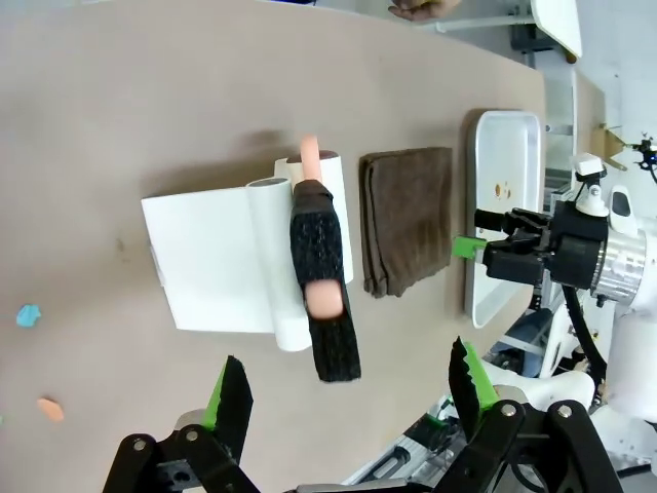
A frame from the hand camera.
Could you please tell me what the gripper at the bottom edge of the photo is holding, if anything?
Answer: The gripper at the bottom edge is open and isn't holding anything.
Teleop here, how wide is the thing @ (314, 283) so I can set the jaws in inches? Use a full sentence.
Answer: To grasp the thing @ (314, 283), the gripper must open about 0.8 in.
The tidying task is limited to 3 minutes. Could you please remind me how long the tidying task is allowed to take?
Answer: The tidying task is allowed to take 3 minutes.
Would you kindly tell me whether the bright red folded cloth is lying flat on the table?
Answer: The folded cloth is lying flat on the table, but it is brown rather than bright red.
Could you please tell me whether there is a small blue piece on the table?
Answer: Yes, there is a small blue piece on the left side of the table.
